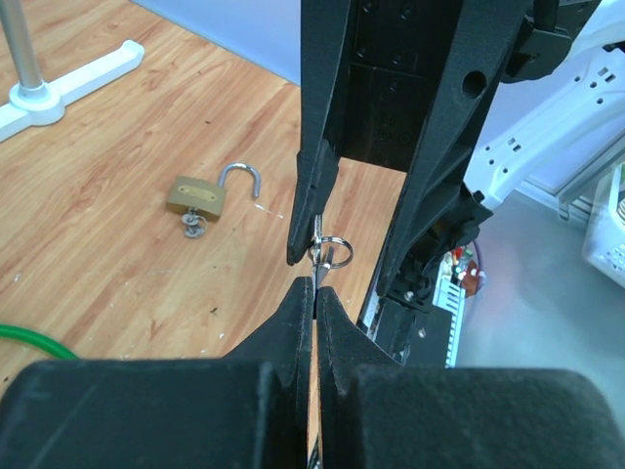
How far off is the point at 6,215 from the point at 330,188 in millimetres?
455

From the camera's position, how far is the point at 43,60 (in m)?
0.617

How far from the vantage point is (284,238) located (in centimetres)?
56.2

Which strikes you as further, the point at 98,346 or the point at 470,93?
the point at 98,346

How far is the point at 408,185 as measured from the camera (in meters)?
0.150

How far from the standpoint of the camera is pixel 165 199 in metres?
0.543

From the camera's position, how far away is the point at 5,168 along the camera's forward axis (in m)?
0.501

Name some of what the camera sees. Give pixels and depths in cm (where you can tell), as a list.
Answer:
- key (315, 256)
- brass padlock (196, 194): 53.8 cm

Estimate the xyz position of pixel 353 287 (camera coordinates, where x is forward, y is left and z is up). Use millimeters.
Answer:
(550, -53, -69)

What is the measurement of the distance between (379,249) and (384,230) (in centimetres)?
3.9

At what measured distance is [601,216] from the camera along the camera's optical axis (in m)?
0.688

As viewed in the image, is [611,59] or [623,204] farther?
[623,204]

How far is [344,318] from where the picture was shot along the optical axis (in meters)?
0.107

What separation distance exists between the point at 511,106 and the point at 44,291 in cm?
74.2

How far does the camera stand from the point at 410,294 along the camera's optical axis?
559 mm

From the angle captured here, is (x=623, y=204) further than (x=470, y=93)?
Yes

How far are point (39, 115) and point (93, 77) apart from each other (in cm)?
10.2

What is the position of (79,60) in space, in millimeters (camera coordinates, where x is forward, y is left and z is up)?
(640, 353, 264)
